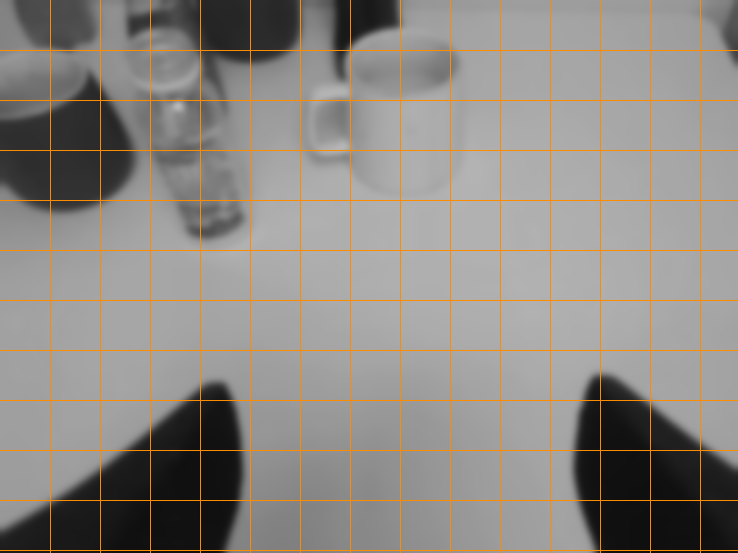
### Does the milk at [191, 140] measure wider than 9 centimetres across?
Nope.

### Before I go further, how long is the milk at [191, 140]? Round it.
14 centimetres, roughly.

